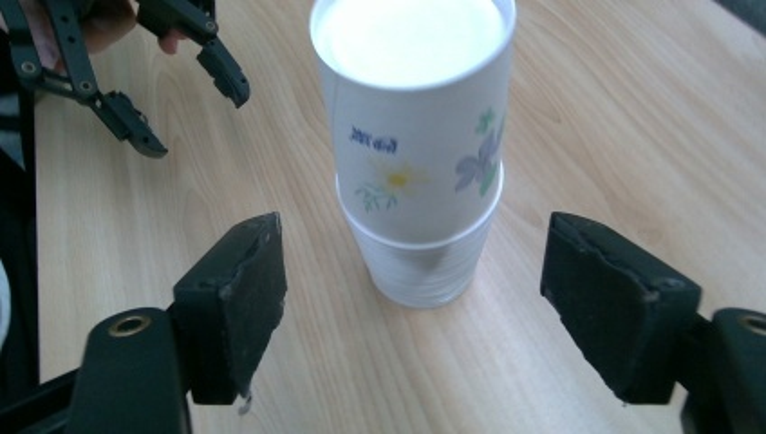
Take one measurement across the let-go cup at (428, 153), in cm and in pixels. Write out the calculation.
True size: about 5.7 cm
Edge pixels: (335, 153), (499, 153)
Apparent size = 499 - 335 = 164 px
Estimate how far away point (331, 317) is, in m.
0.256
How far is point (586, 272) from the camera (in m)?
0.081
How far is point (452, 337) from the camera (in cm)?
24.3
